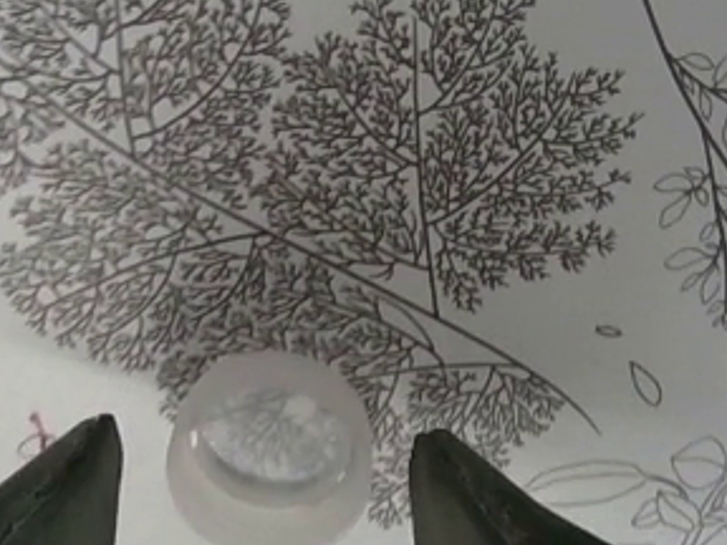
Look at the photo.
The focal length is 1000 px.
In the real scene, the point at [336, 117] and the small pale cap at [268, 450] are separated by 0.06 m, point to point.
Comparing how far the point at [316, 34] and the small pale cap at [268, 450] are from the camera, the farther is the small pale cap at [268, 450].
A string stretched from the point at [119, 306] to the point at [417, 420] would measure 0.05 m.
The range from the camera to the point at [336, 117] is 0.14 m.
The depth of the point at [417, 420] is 0.16 m.
Judging by eye, the point at [725, 92] is 0.14 m from the camera.
The point at [647, 430] lies at roughly 0.16 m from the camera.
